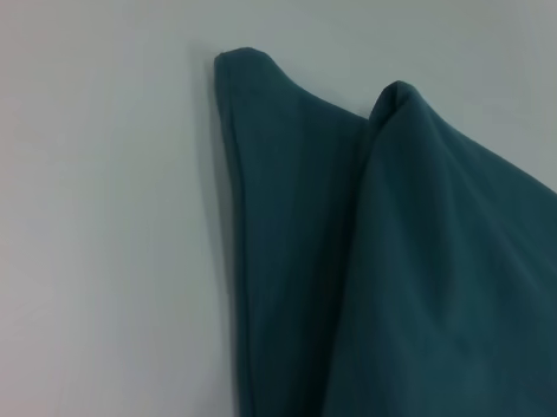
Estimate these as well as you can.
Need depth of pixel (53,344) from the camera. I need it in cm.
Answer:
19.7 centimetres
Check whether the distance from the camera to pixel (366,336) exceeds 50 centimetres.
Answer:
No
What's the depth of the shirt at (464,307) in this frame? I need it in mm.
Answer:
305 millimetres
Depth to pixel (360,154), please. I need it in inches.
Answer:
12.8 inches
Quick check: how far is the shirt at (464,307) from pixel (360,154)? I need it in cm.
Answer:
8.1 centimetres
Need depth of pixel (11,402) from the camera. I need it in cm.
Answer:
18.2 centimetres
